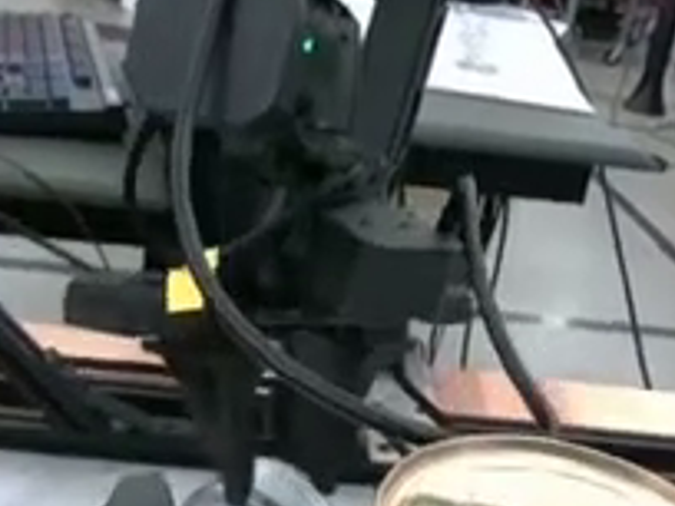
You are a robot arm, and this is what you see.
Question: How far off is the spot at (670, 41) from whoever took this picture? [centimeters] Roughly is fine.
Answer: Somewhere near 499 centimeters.

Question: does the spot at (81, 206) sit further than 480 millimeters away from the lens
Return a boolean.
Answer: true

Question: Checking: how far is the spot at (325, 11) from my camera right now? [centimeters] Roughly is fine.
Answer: The camera is 41 centimeters from the spot at (325, 11).

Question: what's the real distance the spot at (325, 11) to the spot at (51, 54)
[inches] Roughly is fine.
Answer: I'd say 37 inches.

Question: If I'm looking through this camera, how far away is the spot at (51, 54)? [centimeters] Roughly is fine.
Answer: 127 centimeters, roughly.

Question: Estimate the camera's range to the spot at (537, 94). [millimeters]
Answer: 1176 millimeters, roughly.

